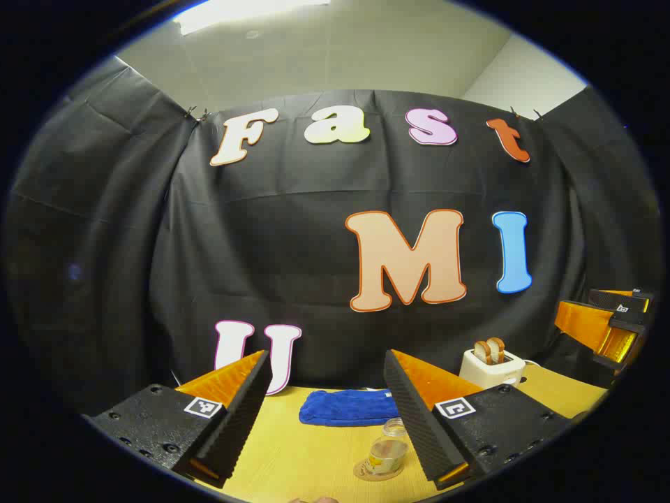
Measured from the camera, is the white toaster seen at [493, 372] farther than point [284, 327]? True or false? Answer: False
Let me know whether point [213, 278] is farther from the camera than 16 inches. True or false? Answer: True
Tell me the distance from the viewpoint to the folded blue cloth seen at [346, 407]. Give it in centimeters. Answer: ~43.5 centimeters
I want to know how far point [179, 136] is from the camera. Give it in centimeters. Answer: ~74.8 centimeters
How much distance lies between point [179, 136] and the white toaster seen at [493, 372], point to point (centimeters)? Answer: ~150.3 centimeters
